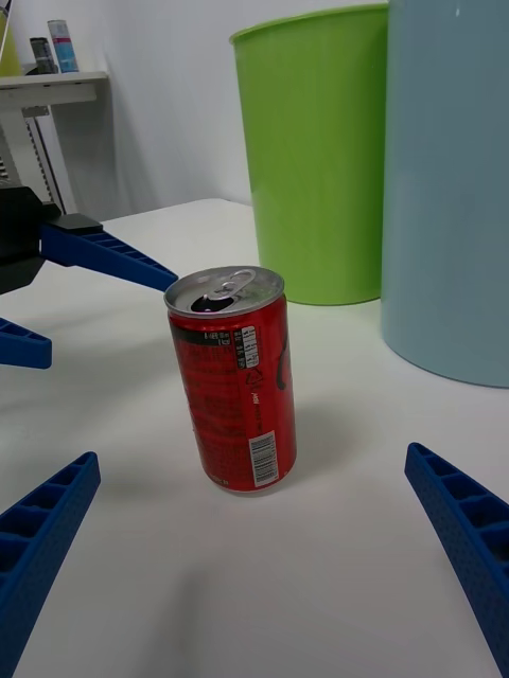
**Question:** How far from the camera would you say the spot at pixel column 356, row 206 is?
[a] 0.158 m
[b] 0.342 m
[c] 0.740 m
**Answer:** b

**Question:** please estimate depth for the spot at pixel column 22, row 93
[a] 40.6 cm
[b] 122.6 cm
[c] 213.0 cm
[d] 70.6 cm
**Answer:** b

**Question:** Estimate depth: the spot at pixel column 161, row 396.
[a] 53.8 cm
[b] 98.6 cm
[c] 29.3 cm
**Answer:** c

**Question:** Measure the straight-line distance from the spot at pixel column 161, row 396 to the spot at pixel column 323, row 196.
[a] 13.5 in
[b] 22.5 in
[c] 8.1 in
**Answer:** c

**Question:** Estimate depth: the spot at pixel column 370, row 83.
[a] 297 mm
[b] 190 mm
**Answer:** a

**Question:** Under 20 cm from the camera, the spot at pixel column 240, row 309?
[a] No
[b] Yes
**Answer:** b

